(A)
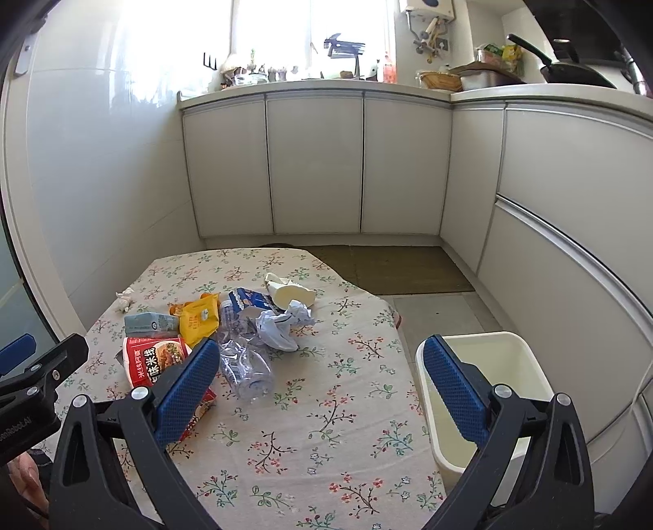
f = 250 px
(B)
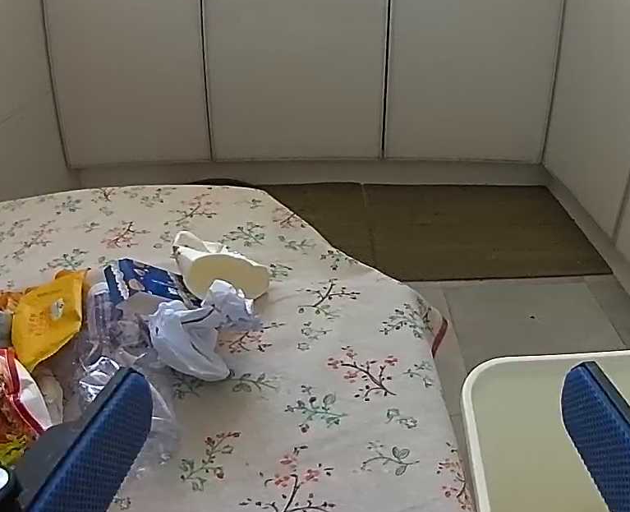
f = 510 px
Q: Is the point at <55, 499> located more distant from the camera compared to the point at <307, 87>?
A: no
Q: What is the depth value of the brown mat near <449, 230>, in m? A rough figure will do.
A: roughly 1.05 metres
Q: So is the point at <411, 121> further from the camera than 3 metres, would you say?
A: no
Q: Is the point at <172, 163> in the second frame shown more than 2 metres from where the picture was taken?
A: no
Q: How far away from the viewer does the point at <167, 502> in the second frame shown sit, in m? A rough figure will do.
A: roughly 0.29 metres
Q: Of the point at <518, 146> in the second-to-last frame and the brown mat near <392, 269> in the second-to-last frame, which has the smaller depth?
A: the point at <518, 146> in the second-to-last frame
